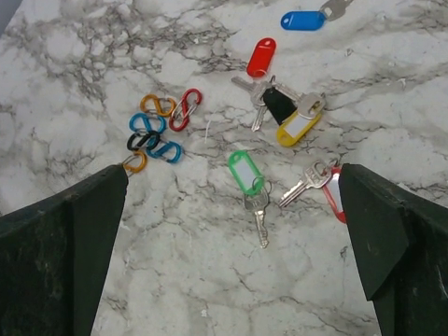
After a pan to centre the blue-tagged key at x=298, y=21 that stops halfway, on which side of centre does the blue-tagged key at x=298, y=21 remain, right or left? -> right
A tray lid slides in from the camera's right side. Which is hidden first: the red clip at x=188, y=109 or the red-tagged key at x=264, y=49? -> the red-tagged key
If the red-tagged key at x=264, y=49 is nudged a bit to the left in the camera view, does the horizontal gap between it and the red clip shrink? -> yes
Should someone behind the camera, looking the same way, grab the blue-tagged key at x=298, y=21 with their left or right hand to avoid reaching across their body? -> right
